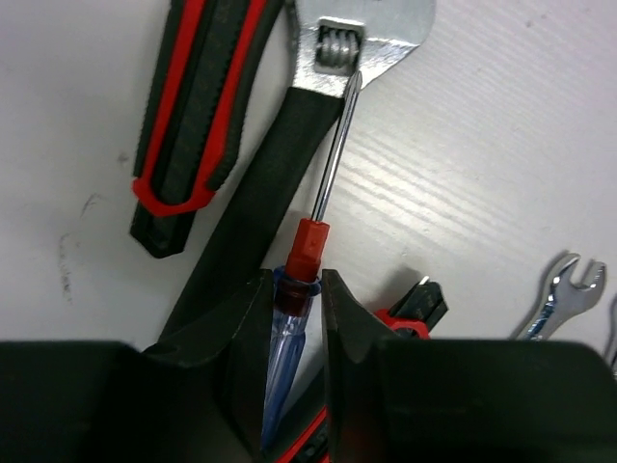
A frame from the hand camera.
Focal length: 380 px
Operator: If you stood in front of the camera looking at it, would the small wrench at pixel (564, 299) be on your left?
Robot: yes
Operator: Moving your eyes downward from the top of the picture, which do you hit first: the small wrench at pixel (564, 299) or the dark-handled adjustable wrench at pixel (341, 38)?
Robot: the dark-handled adjustable wrench
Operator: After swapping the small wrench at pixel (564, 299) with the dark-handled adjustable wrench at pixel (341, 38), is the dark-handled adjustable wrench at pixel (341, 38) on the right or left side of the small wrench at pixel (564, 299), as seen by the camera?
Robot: right
